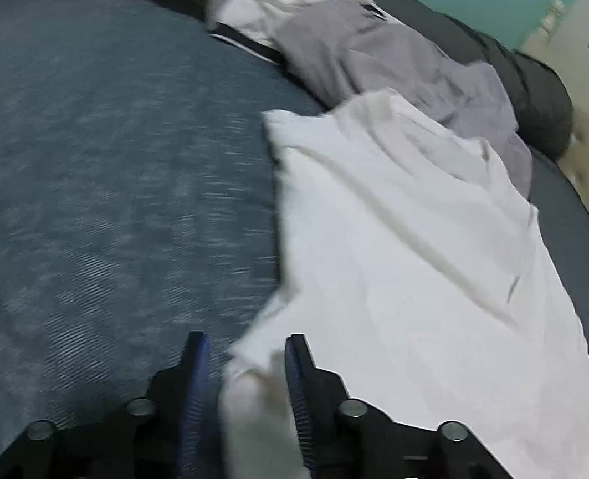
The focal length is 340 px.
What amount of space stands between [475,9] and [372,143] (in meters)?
1.014

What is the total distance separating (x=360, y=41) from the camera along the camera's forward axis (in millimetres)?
356

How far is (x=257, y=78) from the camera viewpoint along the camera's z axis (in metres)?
0.323

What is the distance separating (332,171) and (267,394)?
0.160 metres

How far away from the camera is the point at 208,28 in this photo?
0.365 metres

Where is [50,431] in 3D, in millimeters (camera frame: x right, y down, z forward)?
(-52, 42, 51)

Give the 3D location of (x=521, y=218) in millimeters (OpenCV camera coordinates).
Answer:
(283, -27, 354)

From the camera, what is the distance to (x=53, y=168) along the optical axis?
15.4 cm

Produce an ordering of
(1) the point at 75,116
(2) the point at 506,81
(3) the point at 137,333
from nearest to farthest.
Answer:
(3) the point at 137,333, (1) the point at 75,116, (2) the point at 506,81

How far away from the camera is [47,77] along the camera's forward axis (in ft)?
0.652

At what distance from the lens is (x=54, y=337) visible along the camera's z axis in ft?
0.352

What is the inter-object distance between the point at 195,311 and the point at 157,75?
0.716 ft

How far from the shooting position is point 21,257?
118 millimetres

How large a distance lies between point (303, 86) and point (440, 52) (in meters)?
0.387

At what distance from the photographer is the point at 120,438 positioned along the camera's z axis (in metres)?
0.055

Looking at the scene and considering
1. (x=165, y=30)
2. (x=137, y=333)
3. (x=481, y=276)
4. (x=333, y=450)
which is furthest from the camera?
(x=165, y=30)

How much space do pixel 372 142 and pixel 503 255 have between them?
0.562 feet

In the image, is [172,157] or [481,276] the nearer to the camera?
[172,157]

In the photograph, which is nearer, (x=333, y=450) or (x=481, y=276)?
(x=333, y=450)

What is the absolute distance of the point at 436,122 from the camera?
33.6 centimetres

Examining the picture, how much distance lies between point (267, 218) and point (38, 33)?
1.065 ft

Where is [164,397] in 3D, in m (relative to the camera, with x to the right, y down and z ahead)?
(-0.031, 0.039, 0.072)

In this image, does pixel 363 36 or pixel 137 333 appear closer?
pixel 137 333
